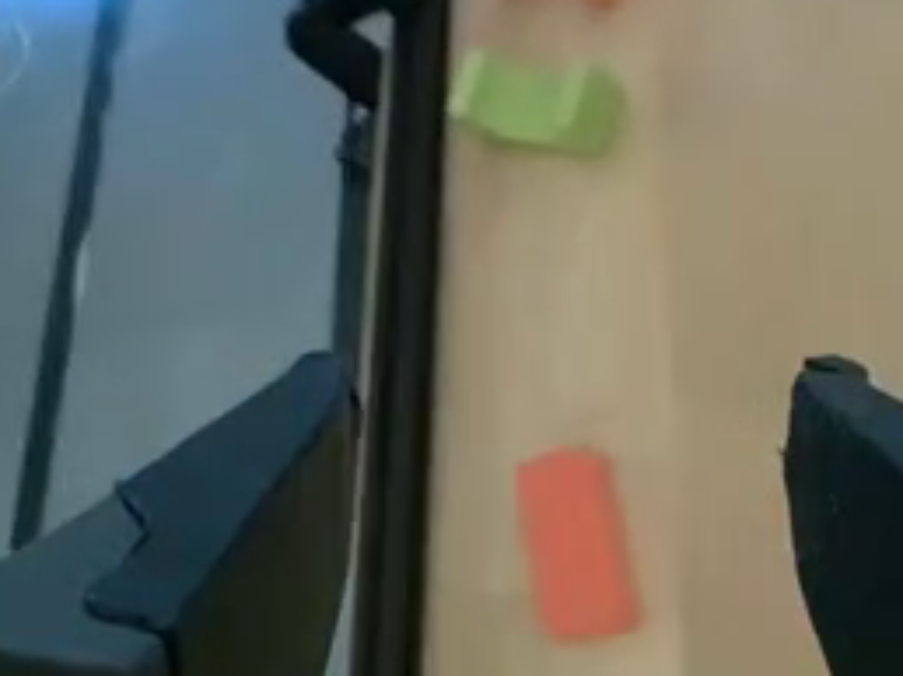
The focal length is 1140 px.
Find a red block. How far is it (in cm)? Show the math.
Pixel: (572, 544)
Opposite edges: (555, 449), (593, 638)
Size in pixels = √((593 − 555)² + (638 − 449)²) = 193 px
Physical size ≈ 6.4 cm
Distance from the camera = focal length × physical size / size in pixels = 1140 × 6.4 / 193 = 37.8 cm
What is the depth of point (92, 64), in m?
2.095
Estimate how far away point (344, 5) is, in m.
0.517
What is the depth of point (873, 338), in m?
0.376
